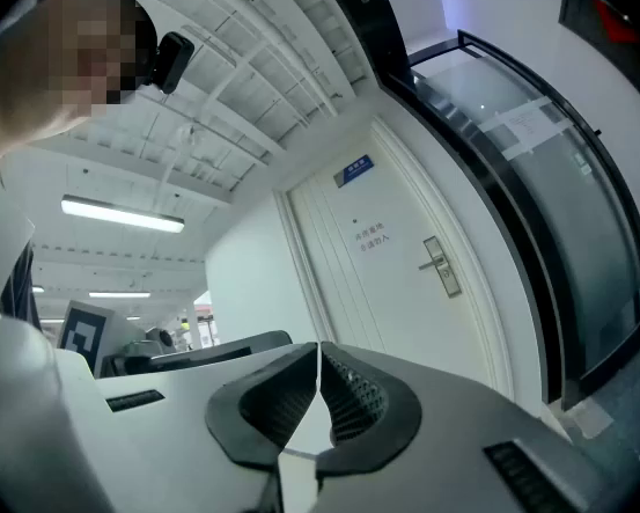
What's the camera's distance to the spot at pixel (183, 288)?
3.27 metres from the camera.
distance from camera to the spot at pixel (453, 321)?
0.74 metres from the camera.
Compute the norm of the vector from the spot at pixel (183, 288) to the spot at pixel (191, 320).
Around 0.78 metres, point to point.
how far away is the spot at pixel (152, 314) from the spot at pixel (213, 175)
Somewhere around 3.57 metres.
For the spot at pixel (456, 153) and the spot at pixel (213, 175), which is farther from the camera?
The spot at pixel (213, 175) is more distant.
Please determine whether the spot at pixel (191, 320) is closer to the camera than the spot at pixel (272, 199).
Nope.
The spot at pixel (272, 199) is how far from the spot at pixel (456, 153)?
Roughly 1.39 metres in a straight line.
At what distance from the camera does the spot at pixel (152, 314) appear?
The camera is 2.83 metres from the spot at pixel (152, 314).
